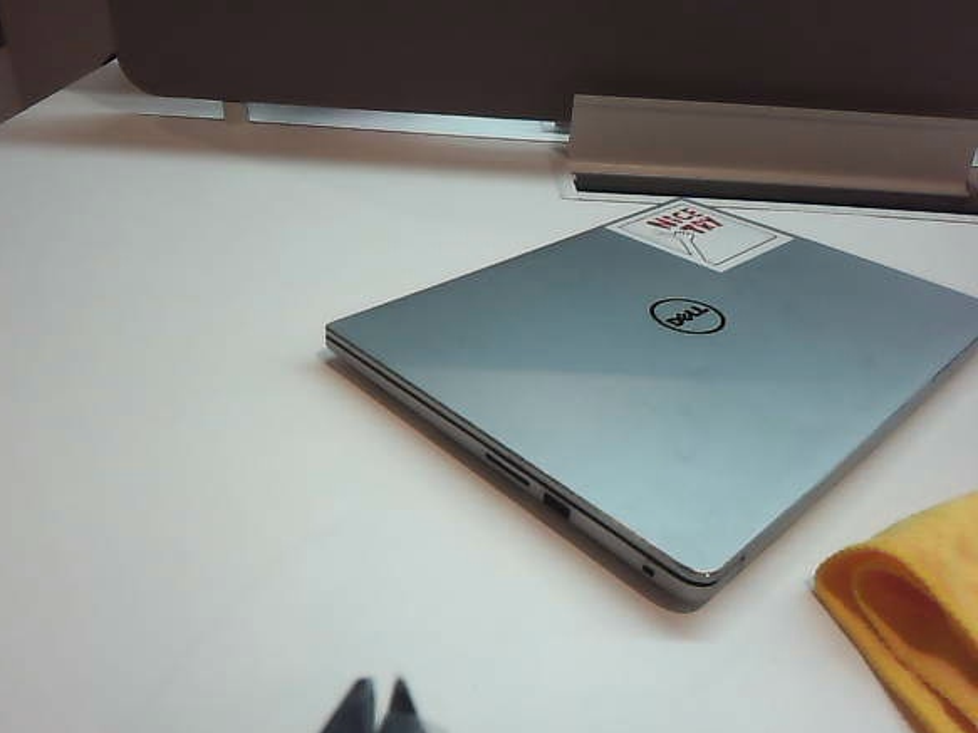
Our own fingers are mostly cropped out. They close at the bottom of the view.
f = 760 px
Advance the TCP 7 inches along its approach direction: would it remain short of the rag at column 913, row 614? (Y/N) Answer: N
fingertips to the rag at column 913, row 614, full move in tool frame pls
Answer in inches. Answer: 6.5 to the right, 4.3 down and 5.1 forward
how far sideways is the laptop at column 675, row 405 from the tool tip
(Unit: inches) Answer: 4.2 to the right
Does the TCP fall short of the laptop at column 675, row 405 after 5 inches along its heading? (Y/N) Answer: Y
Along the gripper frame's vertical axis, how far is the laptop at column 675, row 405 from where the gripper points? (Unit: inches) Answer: 3.4 down
